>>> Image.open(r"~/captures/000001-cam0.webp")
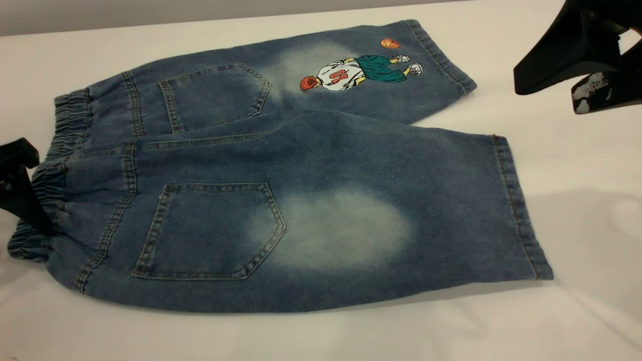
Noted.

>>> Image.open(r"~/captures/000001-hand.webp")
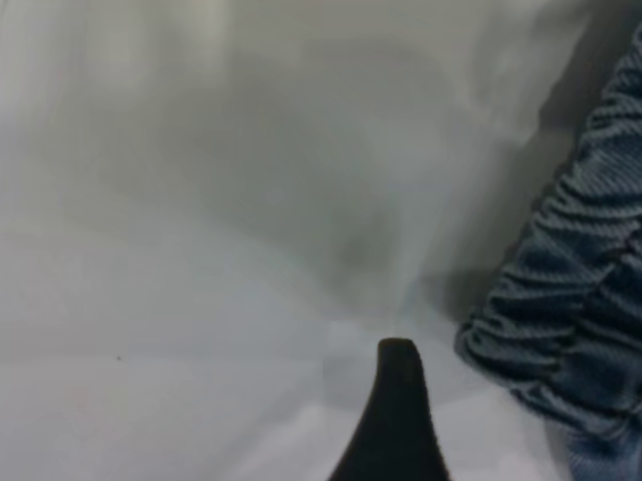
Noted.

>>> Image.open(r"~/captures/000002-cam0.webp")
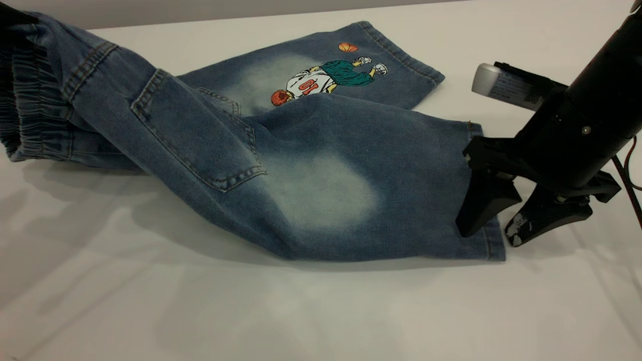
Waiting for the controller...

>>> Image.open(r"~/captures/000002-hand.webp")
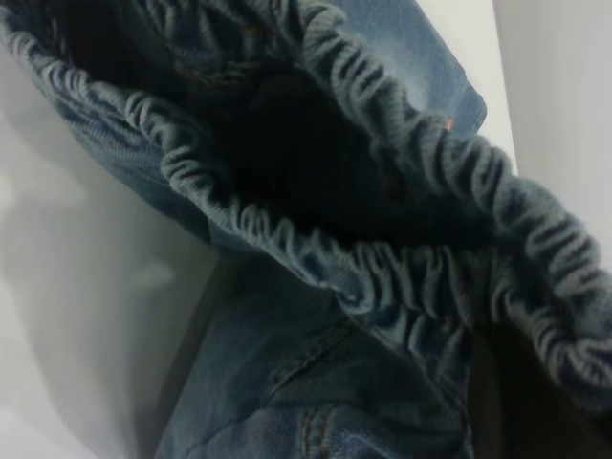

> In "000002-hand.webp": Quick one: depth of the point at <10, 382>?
~9.4 inches
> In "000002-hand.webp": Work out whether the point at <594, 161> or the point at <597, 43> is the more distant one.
the point at <594, 161>
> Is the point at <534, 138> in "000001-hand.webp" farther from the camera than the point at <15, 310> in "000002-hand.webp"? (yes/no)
no
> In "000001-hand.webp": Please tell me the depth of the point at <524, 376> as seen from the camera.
~5.3 inches
